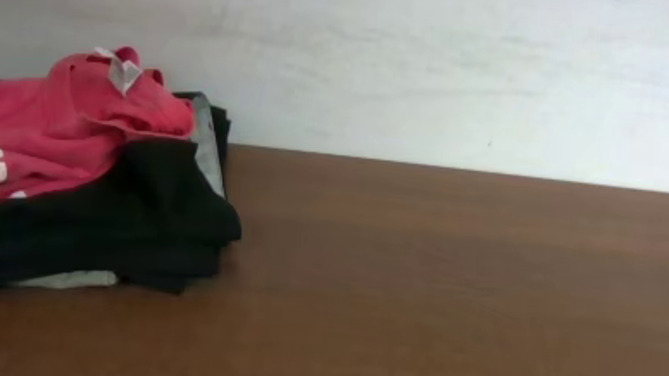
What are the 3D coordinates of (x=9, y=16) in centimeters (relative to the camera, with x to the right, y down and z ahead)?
(-33.4, -17.6, 59.7)

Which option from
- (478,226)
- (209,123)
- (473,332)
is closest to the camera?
(473,332)

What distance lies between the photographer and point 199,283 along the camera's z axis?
400 millimetres

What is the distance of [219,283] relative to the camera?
0.403 metres

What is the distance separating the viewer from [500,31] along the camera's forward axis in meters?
0.567

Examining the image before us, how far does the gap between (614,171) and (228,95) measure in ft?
1.431

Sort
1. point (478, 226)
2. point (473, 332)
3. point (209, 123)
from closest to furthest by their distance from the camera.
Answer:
point (473, 332) < point (478, 226) < point (209, 123)

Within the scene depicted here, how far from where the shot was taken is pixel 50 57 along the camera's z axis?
2.009 feet

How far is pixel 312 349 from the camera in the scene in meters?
0.351

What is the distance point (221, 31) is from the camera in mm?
588

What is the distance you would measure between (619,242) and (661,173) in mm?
159

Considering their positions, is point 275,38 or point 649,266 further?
point 275,38

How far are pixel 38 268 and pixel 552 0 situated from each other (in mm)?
505

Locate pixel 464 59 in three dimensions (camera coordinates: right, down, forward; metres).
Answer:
(0.134, -0.131, 0.581)

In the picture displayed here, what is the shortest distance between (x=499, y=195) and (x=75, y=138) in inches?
15.61

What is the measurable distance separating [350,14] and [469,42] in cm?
12.3

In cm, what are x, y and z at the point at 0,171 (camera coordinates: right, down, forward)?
(-23.1, -1.1, 39.6)

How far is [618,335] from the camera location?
38.9 cm

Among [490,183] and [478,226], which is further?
[490,183]

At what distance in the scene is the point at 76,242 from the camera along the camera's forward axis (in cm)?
37.8

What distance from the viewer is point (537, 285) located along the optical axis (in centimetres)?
43.6

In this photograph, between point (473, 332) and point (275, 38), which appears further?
point (275, 38)

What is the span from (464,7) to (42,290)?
0.447m
